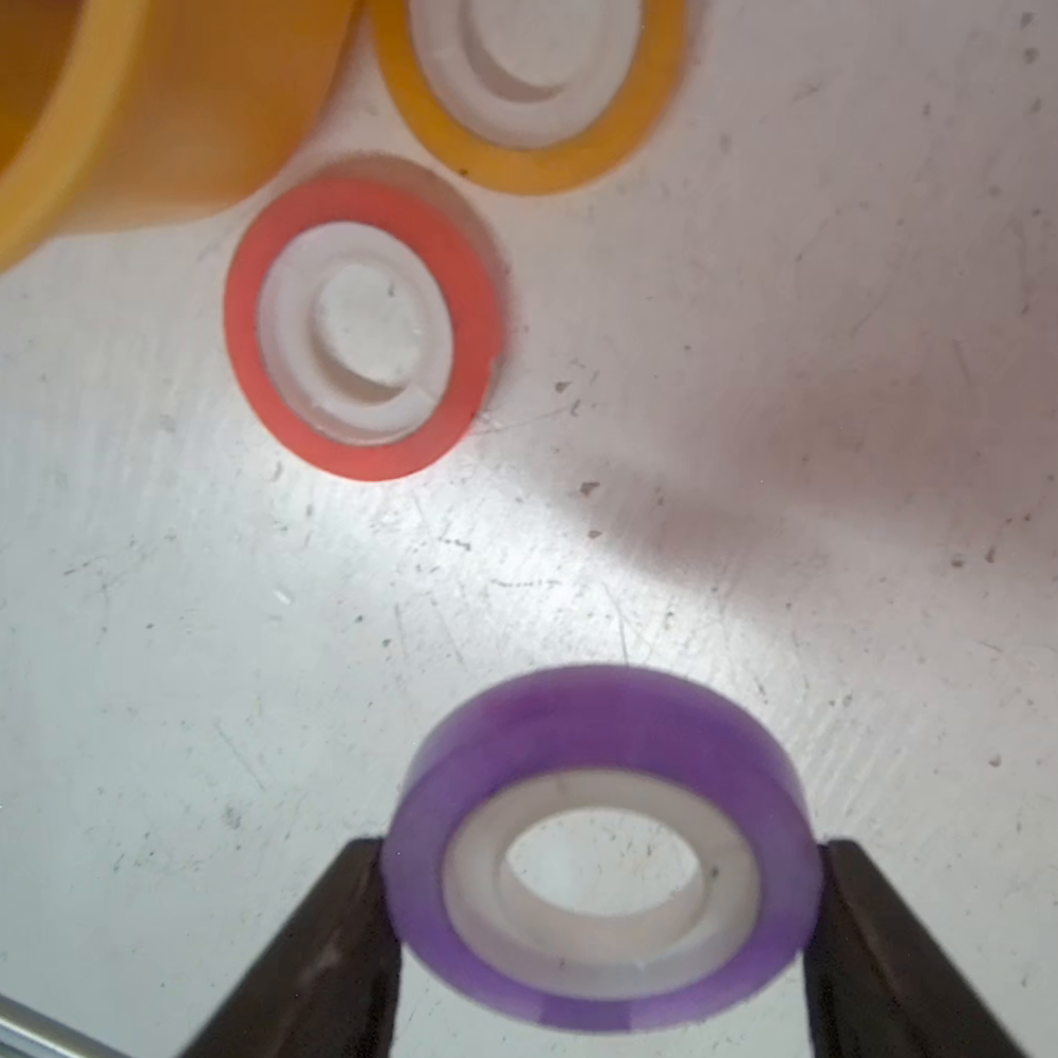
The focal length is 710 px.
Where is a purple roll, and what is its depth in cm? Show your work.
Location: (597, 736)
Opposite edges: (385, 880), (808, 819)
Apparent size = √((808 - 385)² + (880 - 819)²) = 427 px
Real size ≈ 5.1 cm
Distance from the camera = focal length × real size / apparent size = 710 × 5.1 / 427 = 8.5 cm
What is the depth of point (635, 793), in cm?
8.3
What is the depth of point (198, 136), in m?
0.100
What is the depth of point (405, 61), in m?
0.122
